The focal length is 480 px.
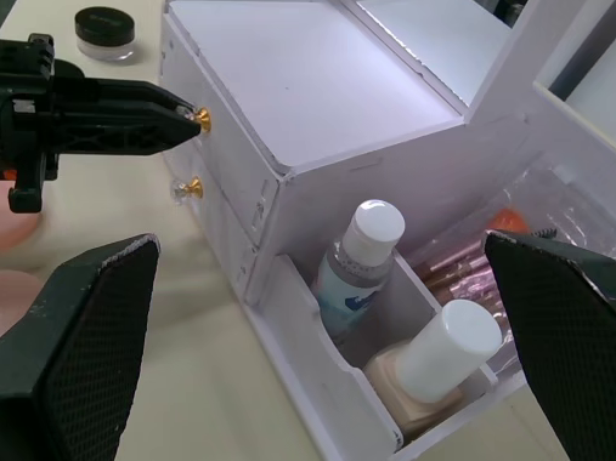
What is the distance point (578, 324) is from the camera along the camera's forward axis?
0.075 m

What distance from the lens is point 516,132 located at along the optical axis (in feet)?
0.954

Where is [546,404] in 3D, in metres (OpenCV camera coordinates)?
(0.041, 0.030, 0.085)

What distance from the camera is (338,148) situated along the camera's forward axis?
0.227 m

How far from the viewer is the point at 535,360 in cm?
8.8

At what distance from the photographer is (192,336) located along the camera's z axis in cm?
27.8

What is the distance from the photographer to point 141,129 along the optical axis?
0.228 meters

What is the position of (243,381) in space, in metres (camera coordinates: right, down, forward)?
(-0.036, 0.085, 0.270)

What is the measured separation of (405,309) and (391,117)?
103 mm

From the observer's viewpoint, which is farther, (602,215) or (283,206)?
(602,215)

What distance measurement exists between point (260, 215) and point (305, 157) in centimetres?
3.8

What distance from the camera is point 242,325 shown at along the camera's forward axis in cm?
29.1

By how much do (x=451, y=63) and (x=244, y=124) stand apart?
15.3 centimetres

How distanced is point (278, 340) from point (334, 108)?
13.2 centimetres

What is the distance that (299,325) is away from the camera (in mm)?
248

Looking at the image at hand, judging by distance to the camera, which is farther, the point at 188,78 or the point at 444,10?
the point at 444,10

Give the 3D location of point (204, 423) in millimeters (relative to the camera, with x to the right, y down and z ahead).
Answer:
(-54, 101, 250)

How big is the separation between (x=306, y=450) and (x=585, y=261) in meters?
0.215

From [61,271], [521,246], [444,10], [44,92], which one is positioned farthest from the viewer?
[444,10]

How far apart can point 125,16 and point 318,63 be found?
0.257 m

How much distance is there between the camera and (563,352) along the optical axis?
0.261ft

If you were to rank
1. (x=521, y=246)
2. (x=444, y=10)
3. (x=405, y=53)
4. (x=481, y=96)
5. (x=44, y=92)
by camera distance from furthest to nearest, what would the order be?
(x=444, y=10) → (x=405, y=53) → (x=481, y=96) → (x=44, y=92) → (x=521, y=246)

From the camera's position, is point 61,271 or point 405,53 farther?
point 405,53
